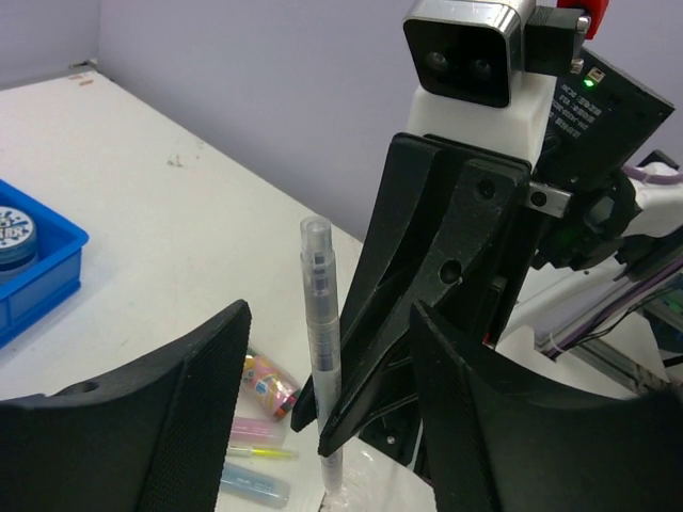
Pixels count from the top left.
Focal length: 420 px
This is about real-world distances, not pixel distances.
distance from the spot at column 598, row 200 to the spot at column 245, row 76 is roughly 641mm
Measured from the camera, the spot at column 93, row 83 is 739mm away.
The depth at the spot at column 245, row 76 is 722mm.
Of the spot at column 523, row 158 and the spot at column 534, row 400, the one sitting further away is the spot at column 523, row 158.
